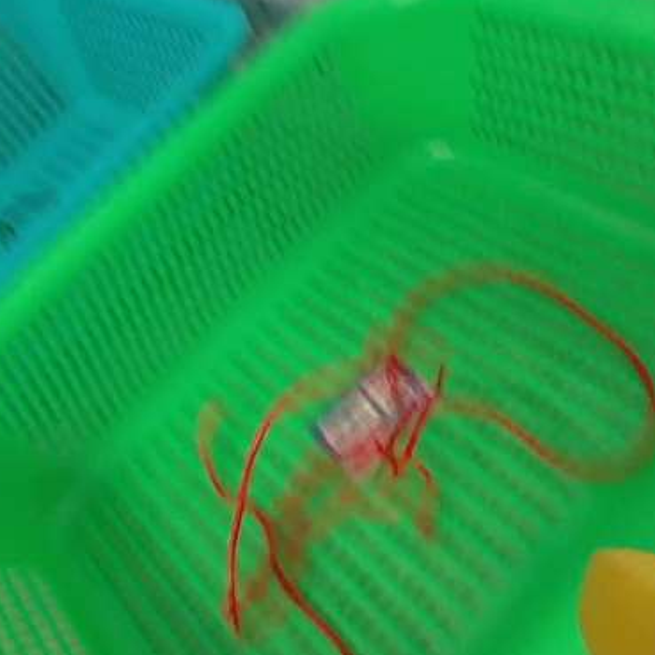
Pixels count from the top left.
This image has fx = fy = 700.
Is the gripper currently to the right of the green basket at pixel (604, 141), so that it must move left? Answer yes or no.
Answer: No.
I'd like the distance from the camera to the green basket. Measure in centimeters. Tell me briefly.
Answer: The depth is 30 centimeters.
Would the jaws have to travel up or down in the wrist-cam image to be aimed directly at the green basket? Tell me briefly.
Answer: The gripper should go up.
